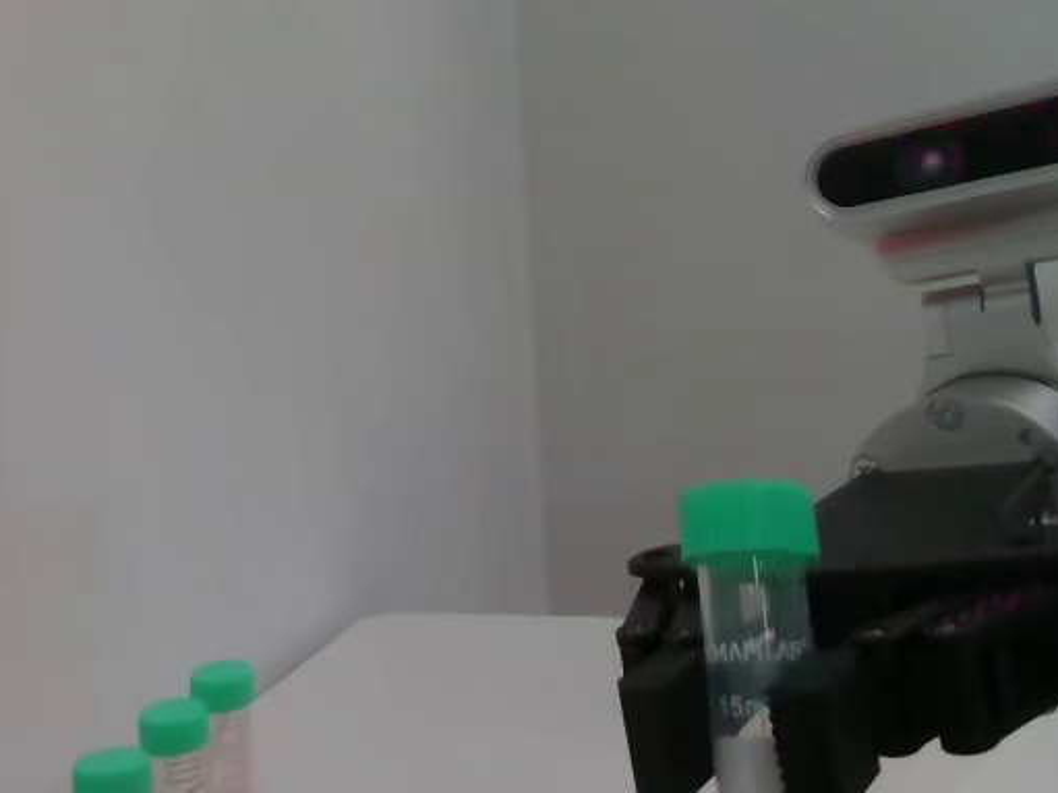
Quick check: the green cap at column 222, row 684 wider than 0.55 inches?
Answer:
yes
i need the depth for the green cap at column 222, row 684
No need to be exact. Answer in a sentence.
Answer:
From the lens, the green cap at column 222, row 684 is about 20 inches away.
